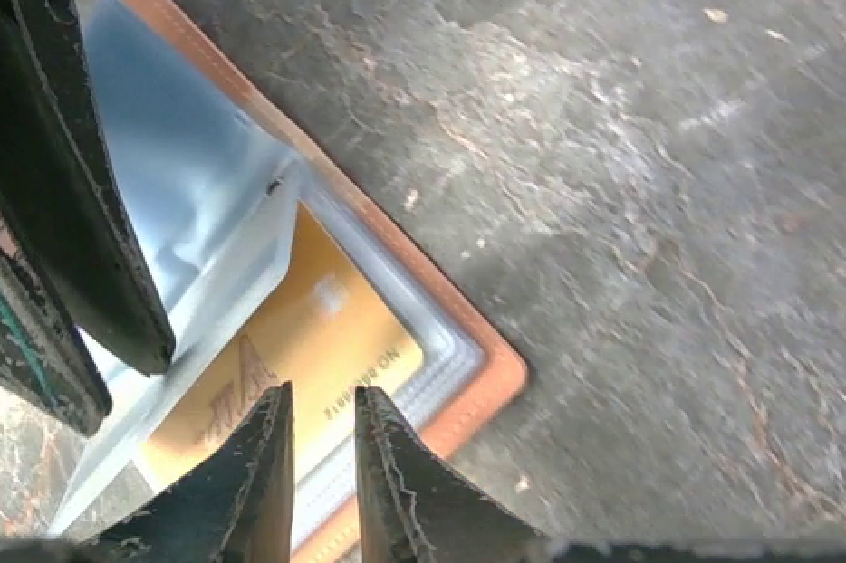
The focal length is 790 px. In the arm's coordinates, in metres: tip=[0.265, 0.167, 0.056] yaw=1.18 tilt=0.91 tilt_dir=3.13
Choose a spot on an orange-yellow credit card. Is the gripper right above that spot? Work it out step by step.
Orange-yellow credit card: at (321, 339)
Going straight down, the gripper lands at: (399, 375)
Offset right in the picture ≈ -0.022 m
Offset up in the picture ≈ 0.007 m
Picture right, in the arm's axes = (cos(yaw), sin(yaw)) = (cos(1.18), sin(1.18)) = (0.381, 0.925)
Picture up, in the arm's axes = (-sin(yaw), cos(yaw)) = (-0.925, 0.381)
Move = offset right × picture right + offset up × picture up = -0.022 × (0.381, 0.925) + 0.007 × (-0.925, 0.381) = (-0.015, -0.018) m
New position = tip + move = (0.265, 0.167) + (-0.015, -0.018) = (0.250, 0.149) m
Distance to move = √((-0.015)² + (-0.018)²) = 0.023 m
Lined up (within 0.02 m)? 0.023 ≥ 0.02, so no
